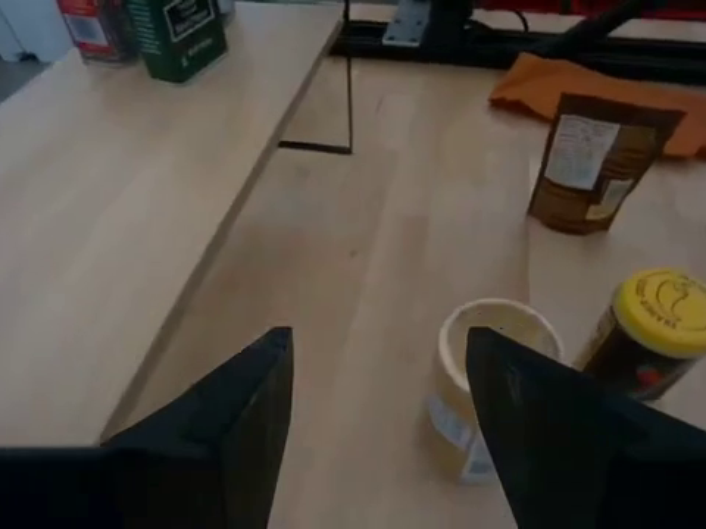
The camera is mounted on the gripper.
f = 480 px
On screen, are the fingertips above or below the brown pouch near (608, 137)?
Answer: The fingertips appear below the brown pouch near (608, 137) in the frame.
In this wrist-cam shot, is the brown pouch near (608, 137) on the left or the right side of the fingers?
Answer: My answer: right.
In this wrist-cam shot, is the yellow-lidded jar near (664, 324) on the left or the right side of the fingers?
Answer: My answer: right.
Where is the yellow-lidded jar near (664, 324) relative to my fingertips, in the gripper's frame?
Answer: Shift 14.7 centimeters right, 4.8 centimeters down and 10.9 centimeters forward.
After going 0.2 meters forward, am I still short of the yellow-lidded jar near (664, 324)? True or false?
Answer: False.
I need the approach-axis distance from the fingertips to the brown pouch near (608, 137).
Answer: The brown pouch near (608, 137): 26.3 centimeters.
